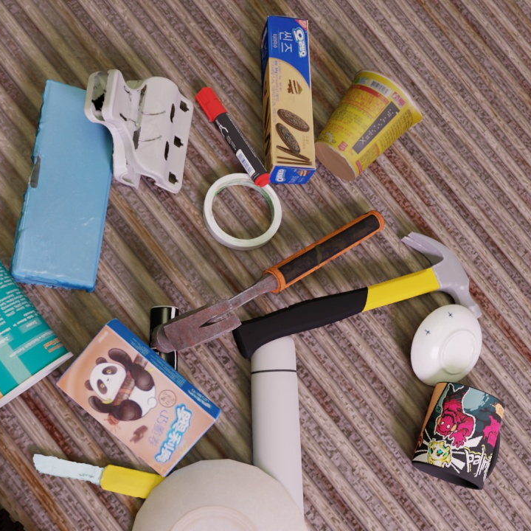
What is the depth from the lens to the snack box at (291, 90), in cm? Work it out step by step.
Edge pixels: (282, 15), (291, 184)
Real size parallel to the image plane ≈ 21.2 cm
Size in the image = √((291 − 282)² + (184 − 15)²) = 169 px
Focal length ≈ 680 px
Distance from the camera = focal length × real size / size in the image = 680 × 21.2 / 169 = 85.3 cm
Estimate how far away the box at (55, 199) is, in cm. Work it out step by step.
Edge pixels: (81, 89), (51, 286)
Real size parallel to the image plane ≈ 22.6 cm
Size in the image = √((81 − 51)² + (286 − 89)²) = 199 px
Distance from the camera = focal length × real size / size in the image = 680 × 22.6 / 199 = 77.2 cm
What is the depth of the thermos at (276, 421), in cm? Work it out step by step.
Edge pixels: (290, 335), (297, 506)
Real size parallel to the image plane ≈ 18.7 cm
Size in the image = √((297 − 290)² + (506 − 335)²) = 171 px
Distance from the camera = focal length × real size / size in the image = 680 × 18.7 / 171 = 74.4 cm
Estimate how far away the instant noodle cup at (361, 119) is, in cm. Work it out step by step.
Edge pixels: (318, 160), (401, 87)
Real size parallel to the image plane ≈ 13.8 cm
Size in the image = √((401 − 318)² + (160 − 87)²) = 111 px
Distance from the camera = focal length × real size / size in the image = 680 × 13.8 / 111 = 84.5 cm
